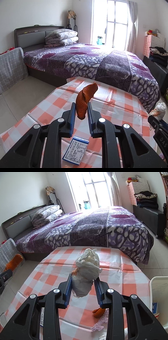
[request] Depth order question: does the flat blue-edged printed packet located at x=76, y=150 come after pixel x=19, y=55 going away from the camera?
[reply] No.
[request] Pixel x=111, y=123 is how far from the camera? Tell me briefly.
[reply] It's 6.9 cm away.
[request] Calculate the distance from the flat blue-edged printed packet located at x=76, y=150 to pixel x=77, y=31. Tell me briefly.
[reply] About 290.7 cm apart.
